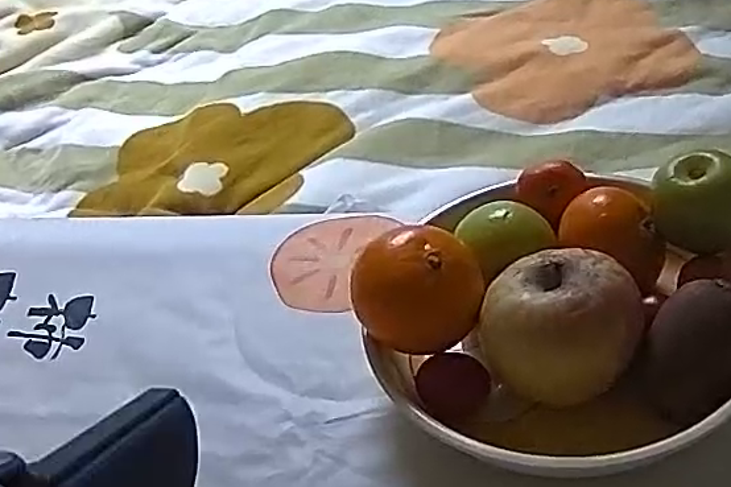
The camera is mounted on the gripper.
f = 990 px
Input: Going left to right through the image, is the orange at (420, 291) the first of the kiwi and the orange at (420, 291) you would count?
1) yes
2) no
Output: 1
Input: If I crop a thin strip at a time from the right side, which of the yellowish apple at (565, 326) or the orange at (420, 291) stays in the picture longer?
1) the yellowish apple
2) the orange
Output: 2
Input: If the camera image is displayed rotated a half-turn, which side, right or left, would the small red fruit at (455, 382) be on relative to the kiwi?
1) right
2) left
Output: 1
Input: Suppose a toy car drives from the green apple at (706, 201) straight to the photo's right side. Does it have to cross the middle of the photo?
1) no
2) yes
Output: 1
